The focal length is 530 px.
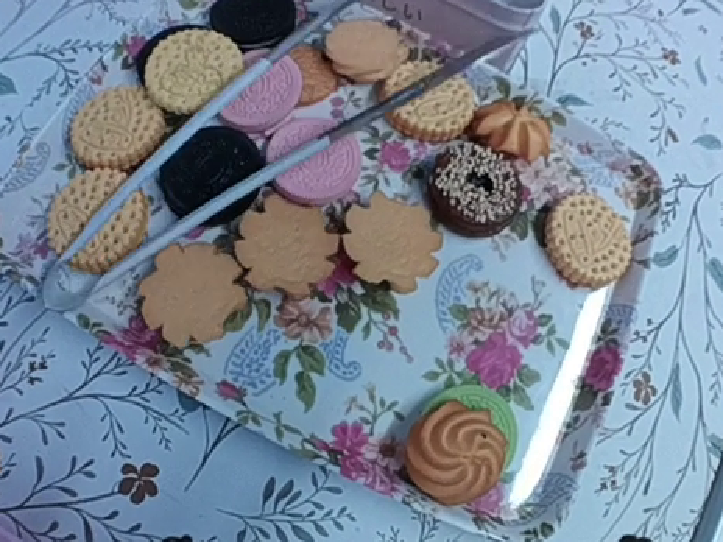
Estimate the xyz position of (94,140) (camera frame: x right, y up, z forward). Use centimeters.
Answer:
(-12.5, 6.2, 22.4)

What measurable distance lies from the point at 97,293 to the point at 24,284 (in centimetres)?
3.4

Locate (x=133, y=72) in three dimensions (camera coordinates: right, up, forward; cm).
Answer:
(-12.1, 10.5, 25.2)

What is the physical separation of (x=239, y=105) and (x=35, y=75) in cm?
13.1

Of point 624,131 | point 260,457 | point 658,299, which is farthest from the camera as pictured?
point 624,131

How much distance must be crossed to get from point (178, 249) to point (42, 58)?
0.537 feet

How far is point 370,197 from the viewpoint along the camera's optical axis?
228 millimetres

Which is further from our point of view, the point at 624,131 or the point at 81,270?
the point at 624,131

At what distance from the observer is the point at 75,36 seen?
261 millimetres

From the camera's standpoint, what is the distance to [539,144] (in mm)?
249

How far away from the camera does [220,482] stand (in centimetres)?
20.0

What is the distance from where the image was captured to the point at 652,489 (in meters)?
0.218

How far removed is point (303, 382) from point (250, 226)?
0.221 ft

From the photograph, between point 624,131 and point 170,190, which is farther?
point 624,131

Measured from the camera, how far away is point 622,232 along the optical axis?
244mm

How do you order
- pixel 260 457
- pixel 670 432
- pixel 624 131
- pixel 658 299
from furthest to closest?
pixel 624 131 → pixel 658 299 → pixel 670 432 → pixel 260 457

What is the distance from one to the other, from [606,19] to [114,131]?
1.047ft

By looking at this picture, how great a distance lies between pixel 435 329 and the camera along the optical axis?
0.747 ft

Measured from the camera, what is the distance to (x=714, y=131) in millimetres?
300

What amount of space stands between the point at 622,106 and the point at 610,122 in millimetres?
19

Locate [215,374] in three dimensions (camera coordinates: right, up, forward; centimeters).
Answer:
(-6.0, -4.2, 21.1)

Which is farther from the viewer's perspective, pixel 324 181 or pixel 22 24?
pixel 22 24

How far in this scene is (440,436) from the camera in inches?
7.59
